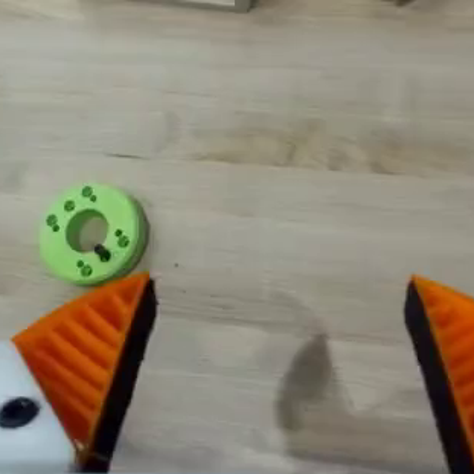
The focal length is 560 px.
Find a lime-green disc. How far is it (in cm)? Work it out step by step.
Location: (87, 267)
Endpoints: (40, 234), (147, 234)
Size in pixels = 147 - 40 = 107 px
True size ≈ 9.1 cm
Depth = focal length * true size / size in pixels = 560 * 9.1 / 107 = 47.6 cm
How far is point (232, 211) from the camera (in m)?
0.46
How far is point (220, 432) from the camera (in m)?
0.42
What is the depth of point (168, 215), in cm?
47.2
